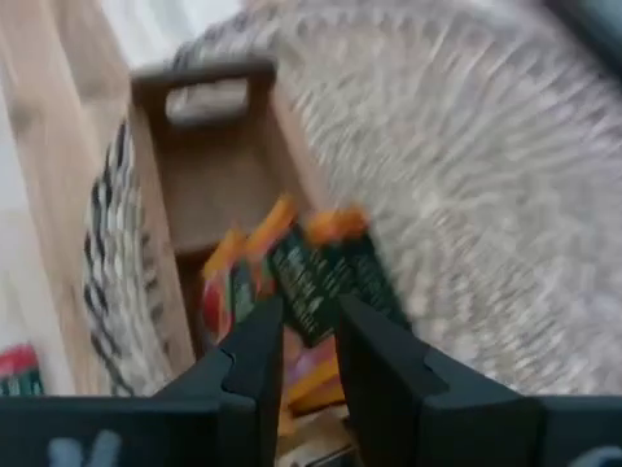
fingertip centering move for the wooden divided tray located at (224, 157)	Left by 3.5 centimetres and up by 1.4 centimetres
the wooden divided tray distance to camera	23.7 centimetres
